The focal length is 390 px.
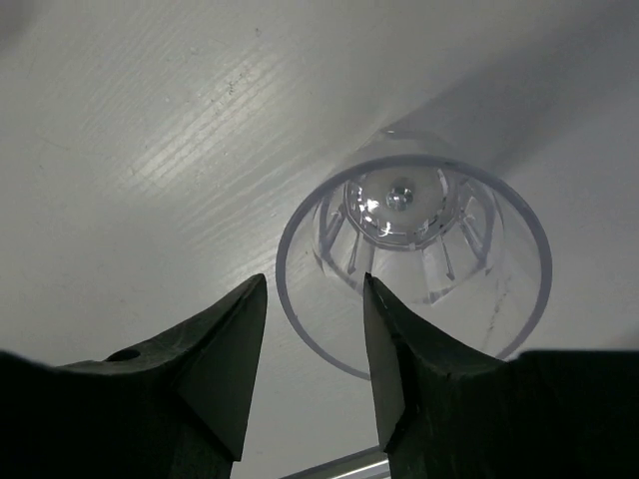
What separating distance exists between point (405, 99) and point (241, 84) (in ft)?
0.260

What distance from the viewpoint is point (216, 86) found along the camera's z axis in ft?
0.628

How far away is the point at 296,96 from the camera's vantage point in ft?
0.617

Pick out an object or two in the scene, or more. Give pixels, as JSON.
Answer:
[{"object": "clear cup", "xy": [414, 250]}]

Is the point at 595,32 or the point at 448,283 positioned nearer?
the point at 595,32

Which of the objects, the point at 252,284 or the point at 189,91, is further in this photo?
the point at 189,91

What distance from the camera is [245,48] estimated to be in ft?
0.597

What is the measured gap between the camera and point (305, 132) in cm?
19.5

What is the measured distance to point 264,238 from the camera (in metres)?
0.225

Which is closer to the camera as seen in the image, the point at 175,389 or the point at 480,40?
the point at 175,389

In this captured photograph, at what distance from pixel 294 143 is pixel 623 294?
0.634 feet

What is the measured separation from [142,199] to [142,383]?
19.6cm

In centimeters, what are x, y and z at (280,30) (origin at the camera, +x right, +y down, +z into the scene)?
(-2.1, -9.4, 17.6)

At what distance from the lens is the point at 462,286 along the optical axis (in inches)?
8.67

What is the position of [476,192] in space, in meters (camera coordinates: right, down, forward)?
(0.075, -0.023, 0.196)

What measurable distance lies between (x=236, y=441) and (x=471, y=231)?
0.505 feet

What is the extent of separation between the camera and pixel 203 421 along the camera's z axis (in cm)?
7.5

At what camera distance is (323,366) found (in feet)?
0.858
